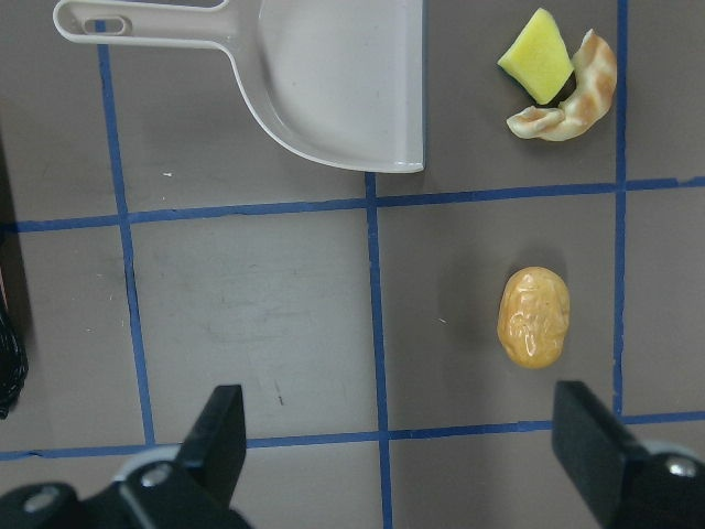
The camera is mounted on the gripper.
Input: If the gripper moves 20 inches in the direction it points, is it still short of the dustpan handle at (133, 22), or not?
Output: Nope.
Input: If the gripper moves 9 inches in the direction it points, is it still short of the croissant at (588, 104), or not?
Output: Yep.
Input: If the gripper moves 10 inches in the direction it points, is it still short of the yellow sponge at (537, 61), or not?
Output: Yep.
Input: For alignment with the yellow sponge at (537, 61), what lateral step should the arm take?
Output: About 13.5 centimeters right, I think.
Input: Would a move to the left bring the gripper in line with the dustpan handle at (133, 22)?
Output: Yep.
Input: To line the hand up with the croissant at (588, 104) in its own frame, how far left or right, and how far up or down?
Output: The sideways and vertical offset from the gripper's axis to the croissant at (588, 104) is 18.4 centimeters right and 11.5 centimeters up.
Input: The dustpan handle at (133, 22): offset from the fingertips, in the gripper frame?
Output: Go 19.5 centimeters left, 17.2 centimeters up and 27.8 centimeters forward.
